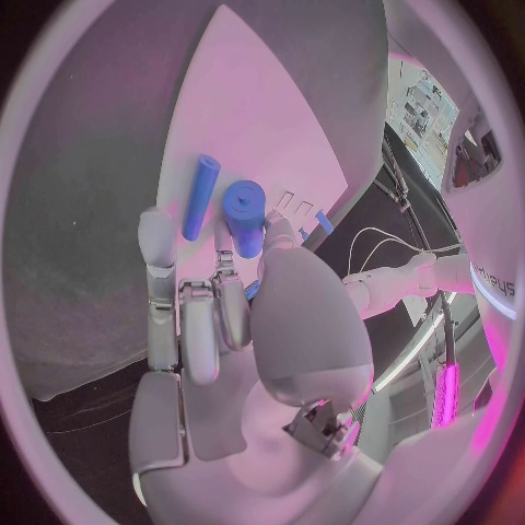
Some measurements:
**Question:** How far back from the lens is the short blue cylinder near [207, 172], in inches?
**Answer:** Around 2.9 inches.

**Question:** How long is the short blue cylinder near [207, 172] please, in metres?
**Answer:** It's 0.048 metres long.

